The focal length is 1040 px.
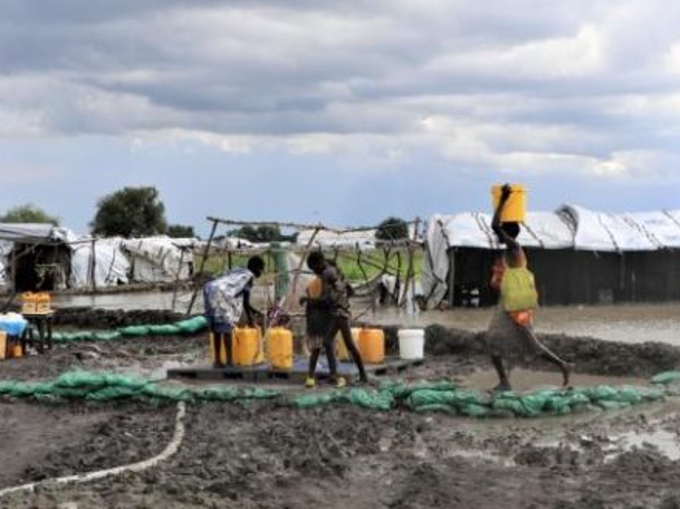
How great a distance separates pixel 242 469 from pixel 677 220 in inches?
873

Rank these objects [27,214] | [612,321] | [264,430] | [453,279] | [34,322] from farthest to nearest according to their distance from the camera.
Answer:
1. [27,214]
2. [453,279]
3. [612,321]
4. [34,322]
5. [264,430]

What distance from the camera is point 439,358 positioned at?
14.0 metres

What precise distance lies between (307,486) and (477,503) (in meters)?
1.09

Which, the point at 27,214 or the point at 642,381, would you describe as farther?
the point at 27,214

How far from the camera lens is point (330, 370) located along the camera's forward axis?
35.9 feet

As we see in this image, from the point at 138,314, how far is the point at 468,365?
917cm

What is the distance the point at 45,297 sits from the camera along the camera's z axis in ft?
48.6

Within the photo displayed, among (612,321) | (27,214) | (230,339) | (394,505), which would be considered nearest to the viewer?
(394,505)

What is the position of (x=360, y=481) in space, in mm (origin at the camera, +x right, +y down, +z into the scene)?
(131, 1494, 6852)

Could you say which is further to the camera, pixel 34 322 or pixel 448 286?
pixel 448 286

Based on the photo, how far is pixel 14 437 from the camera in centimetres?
862

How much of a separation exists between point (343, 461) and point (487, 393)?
285 centimetres

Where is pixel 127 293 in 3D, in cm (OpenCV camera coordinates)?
(-659, 120, 3216)

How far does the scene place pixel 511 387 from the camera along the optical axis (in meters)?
11.0

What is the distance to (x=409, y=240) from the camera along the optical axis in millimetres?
18393

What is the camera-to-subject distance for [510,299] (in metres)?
10.0

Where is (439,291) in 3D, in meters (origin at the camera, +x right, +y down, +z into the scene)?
(2.30, 0.86, 24.30)

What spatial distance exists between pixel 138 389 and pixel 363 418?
249cm

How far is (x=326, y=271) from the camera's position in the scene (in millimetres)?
10573

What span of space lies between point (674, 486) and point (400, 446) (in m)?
2.14

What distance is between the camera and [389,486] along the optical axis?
673cm
